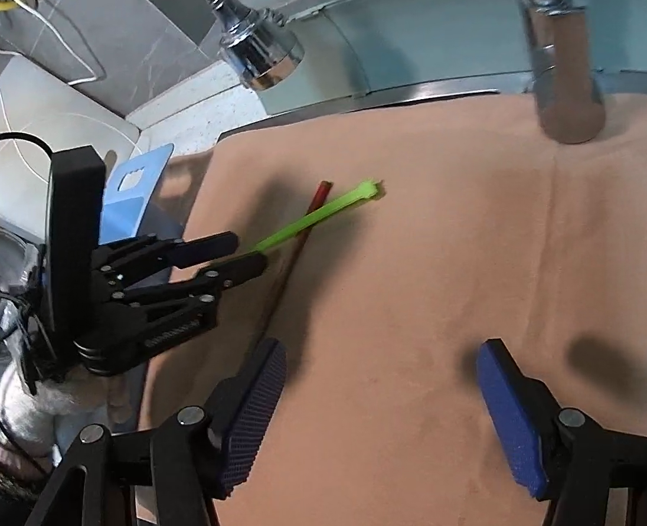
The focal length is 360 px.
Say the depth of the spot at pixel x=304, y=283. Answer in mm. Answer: 255 mm.
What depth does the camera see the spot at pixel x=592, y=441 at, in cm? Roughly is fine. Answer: 6 cm.
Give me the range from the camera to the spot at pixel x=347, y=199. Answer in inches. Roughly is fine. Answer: 10 in.
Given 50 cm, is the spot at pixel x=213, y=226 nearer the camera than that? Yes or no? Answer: Yes.
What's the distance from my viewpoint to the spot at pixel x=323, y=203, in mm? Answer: 270 mm.
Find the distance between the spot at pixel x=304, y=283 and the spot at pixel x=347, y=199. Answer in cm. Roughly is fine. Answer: 7 cm.
